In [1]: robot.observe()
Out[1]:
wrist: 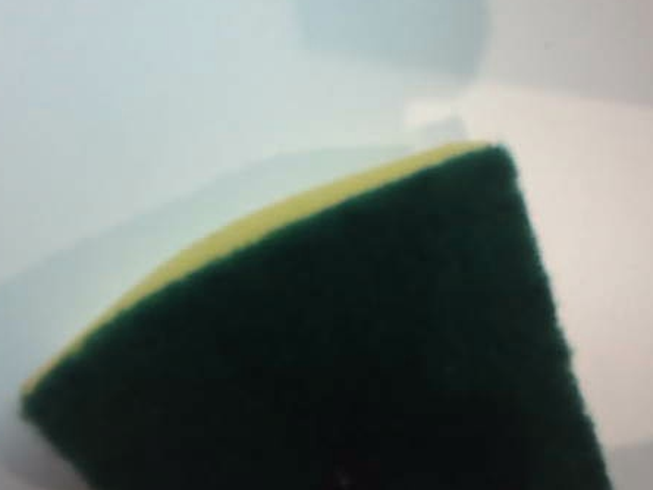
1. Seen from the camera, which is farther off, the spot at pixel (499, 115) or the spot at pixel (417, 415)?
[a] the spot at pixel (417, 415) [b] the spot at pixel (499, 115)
[b]
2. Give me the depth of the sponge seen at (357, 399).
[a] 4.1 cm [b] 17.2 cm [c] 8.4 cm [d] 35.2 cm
[c]
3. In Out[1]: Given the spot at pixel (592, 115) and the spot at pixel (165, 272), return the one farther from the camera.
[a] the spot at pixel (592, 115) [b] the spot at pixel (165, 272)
[a]
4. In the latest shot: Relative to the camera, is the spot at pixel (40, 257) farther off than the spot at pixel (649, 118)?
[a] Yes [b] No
[b]
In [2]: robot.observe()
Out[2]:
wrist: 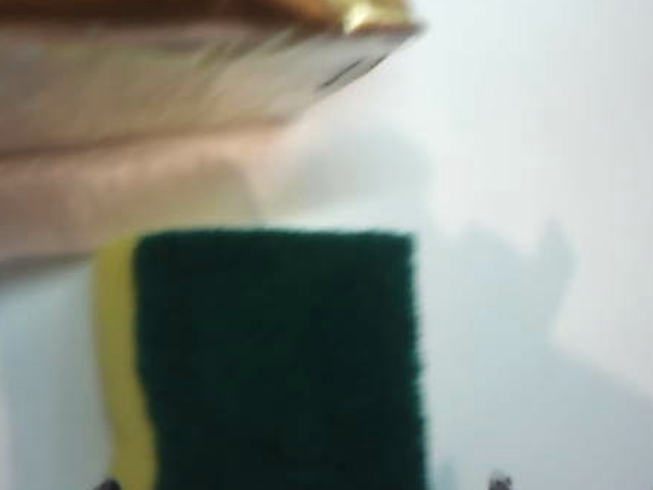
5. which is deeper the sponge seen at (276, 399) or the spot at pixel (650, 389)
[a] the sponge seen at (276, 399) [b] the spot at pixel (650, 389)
[b]
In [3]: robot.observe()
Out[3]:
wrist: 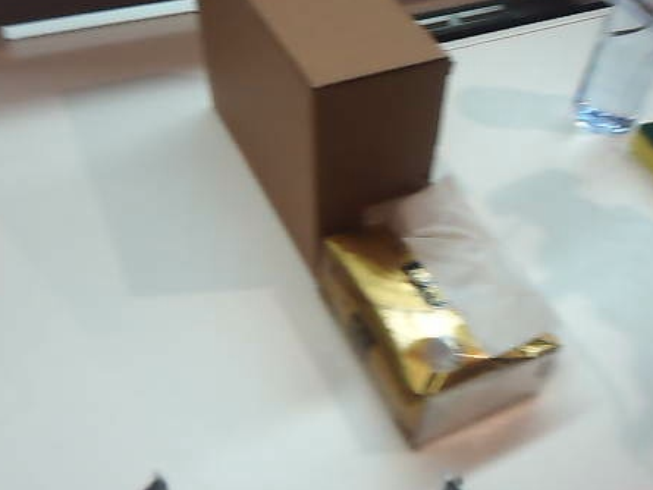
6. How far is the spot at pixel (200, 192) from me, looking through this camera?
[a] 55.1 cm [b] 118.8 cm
[a]
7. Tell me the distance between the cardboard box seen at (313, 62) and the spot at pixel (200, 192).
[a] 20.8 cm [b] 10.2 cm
[a]
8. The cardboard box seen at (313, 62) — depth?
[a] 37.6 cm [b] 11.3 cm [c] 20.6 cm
[a]
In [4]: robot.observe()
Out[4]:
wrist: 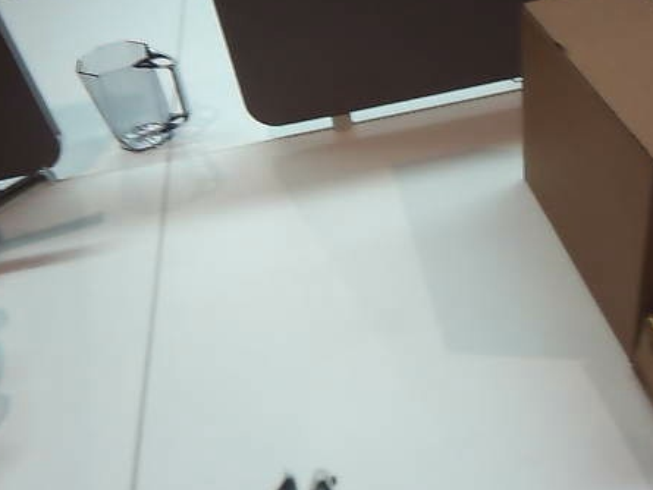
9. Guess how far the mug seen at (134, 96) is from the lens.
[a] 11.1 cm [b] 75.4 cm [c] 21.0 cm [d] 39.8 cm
[b]
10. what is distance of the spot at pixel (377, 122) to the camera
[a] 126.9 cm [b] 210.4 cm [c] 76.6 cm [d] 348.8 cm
[c]
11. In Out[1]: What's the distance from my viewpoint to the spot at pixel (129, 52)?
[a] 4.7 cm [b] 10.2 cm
[b]
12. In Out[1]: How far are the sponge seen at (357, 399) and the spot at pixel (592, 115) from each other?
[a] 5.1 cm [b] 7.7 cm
[b]
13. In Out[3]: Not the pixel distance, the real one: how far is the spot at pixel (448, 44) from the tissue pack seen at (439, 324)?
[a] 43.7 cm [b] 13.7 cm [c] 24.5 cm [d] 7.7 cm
[a]
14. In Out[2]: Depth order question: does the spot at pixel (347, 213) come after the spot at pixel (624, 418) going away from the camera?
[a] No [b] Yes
[a]
